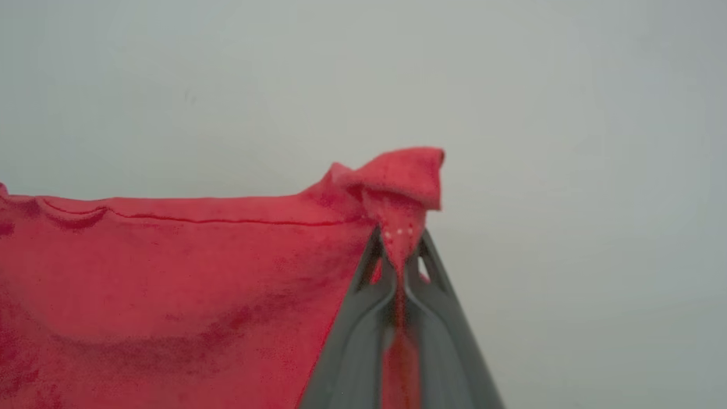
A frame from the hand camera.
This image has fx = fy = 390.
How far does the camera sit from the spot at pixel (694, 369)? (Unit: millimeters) 325
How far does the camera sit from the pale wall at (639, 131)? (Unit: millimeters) 286
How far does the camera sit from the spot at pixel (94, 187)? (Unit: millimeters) 626
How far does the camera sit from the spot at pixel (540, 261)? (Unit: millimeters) 359
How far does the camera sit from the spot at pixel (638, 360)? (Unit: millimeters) 347
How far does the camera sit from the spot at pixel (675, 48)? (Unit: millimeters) 264
